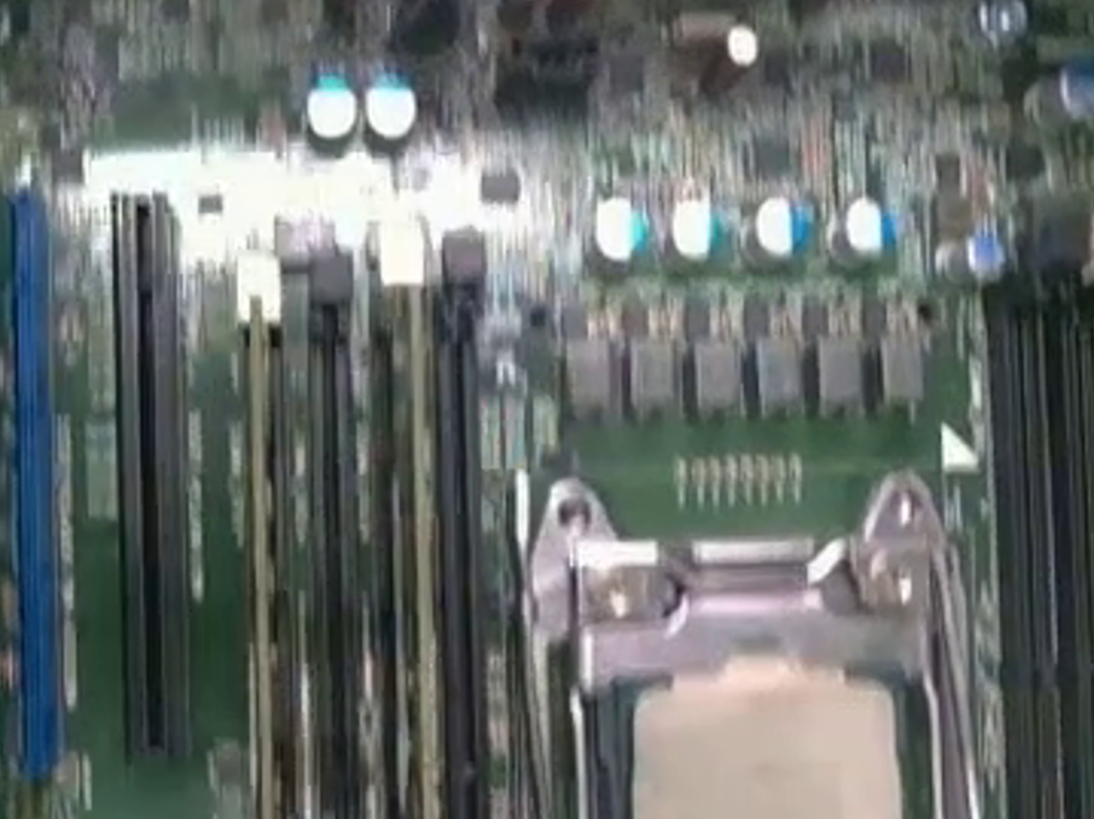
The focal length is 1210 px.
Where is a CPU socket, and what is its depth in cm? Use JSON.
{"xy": [754, 704], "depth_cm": 19.2}
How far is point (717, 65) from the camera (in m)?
0.195
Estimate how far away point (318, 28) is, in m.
0.197
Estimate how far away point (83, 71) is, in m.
0.195
